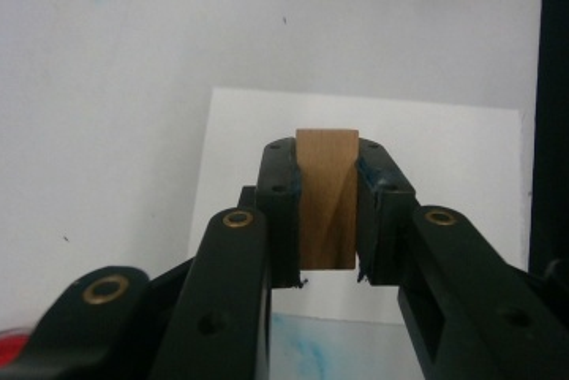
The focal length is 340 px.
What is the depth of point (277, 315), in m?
0.151
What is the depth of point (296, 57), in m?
0.173
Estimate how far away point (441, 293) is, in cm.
6.2
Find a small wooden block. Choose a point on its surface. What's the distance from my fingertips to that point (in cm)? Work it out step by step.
Where the fingertips would meet: pixel (318, 175), depth ~ 10.8 cm
Small wooden block: pixel (327, 146), depth ~ 9.3 cm
Ahead = object depth - fingertip depth = 9.3 - 10.8 = -1.5 cm
Right of the fingertips ~ 0.2 cm
Down from the fingertips ~ -0.7 cm
Total distance = sqrt(ahead**2 + right**2 + down**2) = sqrt((-1.5)**2 + 0.2**2 + (-0.7)**2) = 1.7 cm
